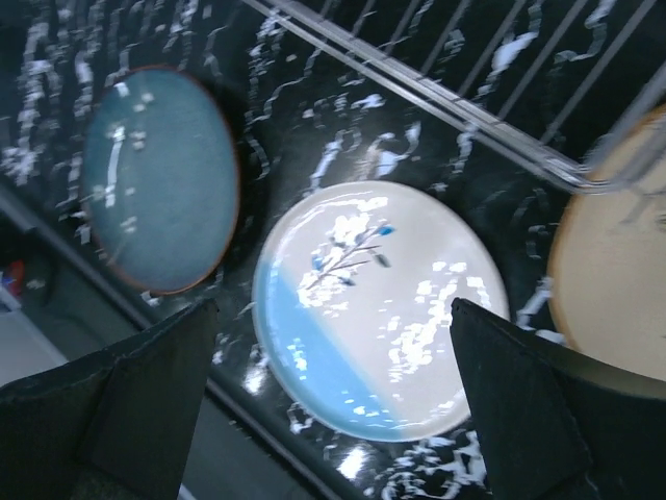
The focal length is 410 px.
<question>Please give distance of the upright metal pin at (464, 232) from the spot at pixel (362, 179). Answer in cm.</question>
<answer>I can't spot any upright metal pin.</answer>
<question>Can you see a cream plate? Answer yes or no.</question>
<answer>yes</answer>
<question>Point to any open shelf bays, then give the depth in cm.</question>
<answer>I can't see the open shelf bays here.</answer>
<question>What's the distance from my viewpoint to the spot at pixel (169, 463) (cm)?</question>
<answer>Roughly 10.7 cm from the viewpoint.</answer>
